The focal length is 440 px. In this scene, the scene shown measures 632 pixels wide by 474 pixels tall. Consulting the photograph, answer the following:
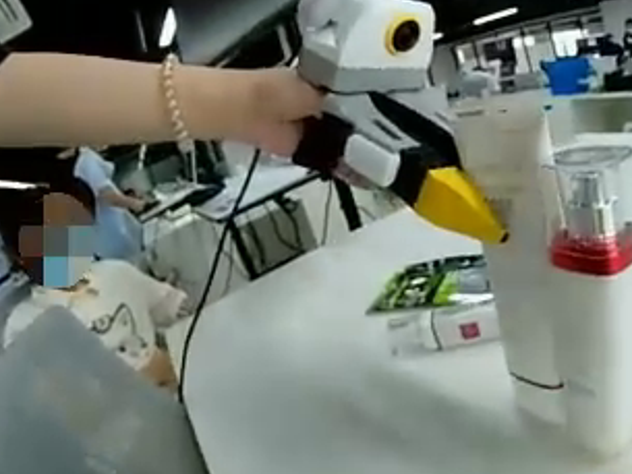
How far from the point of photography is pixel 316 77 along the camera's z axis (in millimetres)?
269

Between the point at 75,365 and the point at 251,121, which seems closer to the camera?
the point at 251,121

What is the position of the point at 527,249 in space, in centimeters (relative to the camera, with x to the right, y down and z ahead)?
(10.4, 0.4, 19.9)

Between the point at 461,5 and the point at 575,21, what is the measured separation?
4.966 feet

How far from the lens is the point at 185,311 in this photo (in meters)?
1.143

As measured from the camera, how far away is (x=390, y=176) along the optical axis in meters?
0.233

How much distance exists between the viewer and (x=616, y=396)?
0.542 feet

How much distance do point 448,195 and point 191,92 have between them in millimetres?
210

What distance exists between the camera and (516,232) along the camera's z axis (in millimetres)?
202

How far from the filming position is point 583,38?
14.858 feet

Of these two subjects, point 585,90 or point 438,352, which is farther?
point 585,90

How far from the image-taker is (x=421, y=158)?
22.4 centimetres

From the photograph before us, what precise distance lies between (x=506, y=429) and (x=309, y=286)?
417 mm

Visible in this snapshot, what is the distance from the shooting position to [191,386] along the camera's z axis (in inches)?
18.65

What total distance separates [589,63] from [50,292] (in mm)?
2974

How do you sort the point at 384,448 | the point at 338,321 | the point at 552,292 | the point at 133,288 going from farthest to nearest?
the point at 133,288 > the point at 338,321 > the point at 384,448 > the point at 552,292

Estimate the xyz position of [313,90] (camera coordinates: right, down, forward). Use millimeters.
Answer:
(-5, -96, 277)

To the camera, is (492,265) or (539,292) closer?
(539,292)

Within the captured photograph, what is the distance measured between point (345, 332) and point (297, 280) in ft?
0.752

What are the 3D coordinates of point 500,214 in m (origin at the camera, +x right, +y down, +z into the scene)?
(0.092, -0.013, 0.207)

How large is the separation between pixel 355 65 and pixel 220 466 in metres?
0.308

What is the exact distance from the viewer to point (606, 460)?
17.8cm

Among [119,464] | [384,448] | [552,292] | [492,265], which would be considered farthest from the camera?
[119,464]
